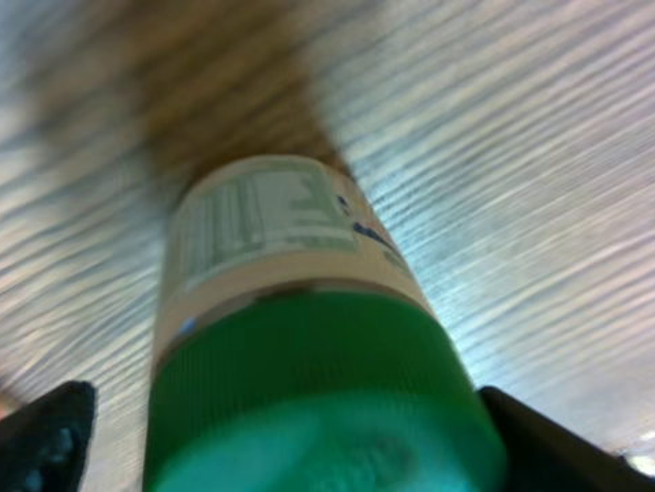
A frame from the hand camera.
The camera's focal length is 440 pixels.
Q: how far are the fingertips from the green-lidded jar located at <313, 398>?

34 millimetres

